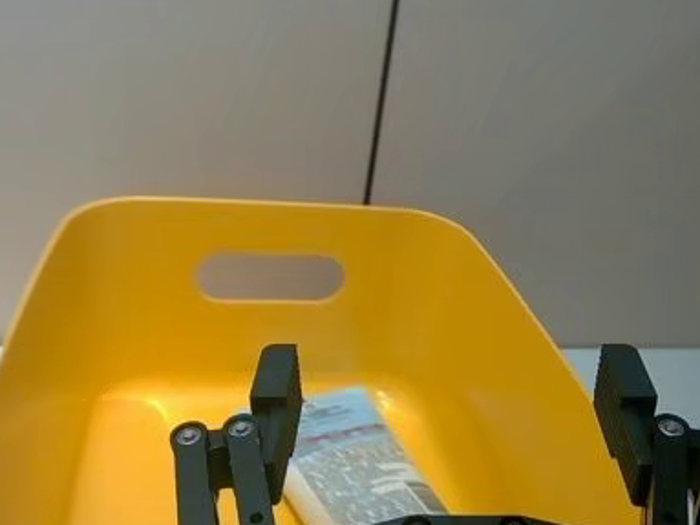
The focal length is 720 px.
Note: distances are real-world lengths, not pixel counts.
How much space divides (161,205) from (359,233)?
0.103 m

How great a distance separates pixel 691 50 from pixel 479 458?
0.876ft

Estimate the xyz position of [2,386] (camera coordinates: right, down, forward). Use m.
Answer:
(-0.115, 0.041, 0.250)

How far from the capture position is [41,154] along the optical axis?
0.386 m

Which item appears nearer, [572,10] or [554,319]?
[572,10]

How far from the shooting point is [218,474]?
14.7 centimetres

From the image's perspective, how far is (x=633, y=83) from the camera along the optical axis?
0.411 m

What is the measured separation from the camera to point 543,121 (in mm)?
417

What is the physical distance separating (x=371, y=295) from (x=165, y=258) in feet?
0.374

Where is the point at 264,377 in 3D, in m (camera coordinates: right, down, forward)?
(-0.018, 0.025, 0.158)

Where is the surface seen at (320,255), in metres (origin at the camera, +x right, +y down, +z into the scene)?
(-0.015, -0.004, 0.395)

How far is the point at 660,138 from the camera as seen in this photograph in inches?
17.04

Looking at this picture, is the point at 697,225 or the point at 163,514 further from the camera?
the point at 697,225

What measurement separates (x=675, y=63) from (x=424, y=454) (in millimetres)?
270

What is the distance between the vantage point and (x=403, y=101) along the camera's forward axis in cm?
39.9

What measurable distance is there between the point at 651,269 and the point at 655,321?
0.047 meters

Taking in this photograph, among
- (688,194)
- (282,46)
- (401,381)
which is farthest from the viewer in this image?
(688,194)

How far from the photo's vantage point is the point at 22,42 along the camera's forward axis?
0.356 metres

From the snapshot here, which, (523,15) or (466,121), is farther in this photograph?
(466,121)

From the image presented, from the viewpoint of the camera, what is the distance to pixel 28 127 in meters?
0.378

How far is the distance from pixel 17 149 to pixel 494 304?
0.845 feet

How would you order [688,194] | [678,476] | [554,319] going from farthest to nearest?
[554,319] → [688,194] → [678,476]

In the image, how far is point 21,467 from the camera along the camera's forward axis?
27.2 cm
